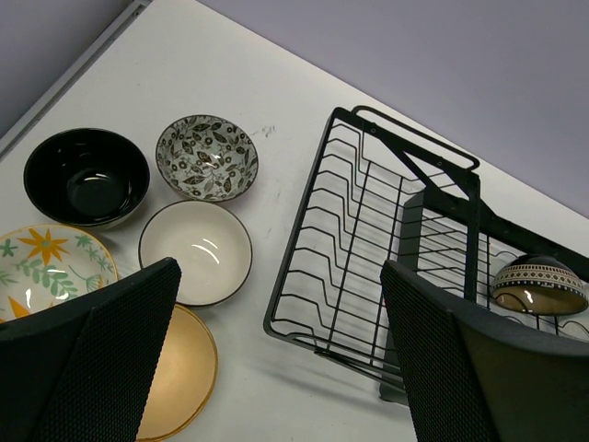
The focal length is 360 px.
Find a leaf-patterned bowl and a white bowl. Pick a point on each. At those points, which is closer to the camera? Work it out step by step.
Leaf-patterned bowl: pixel (205, 156), depth ≈ 46.8 cm
White bowl: pixel (199, 234), depth ≈ 41.2 cm
Depths: 41.2 < 46.8
Answer: white bowl
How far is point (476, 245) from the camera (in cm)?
40.4
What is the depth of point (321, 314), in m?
0.450
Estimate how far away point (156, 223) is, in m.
0.373
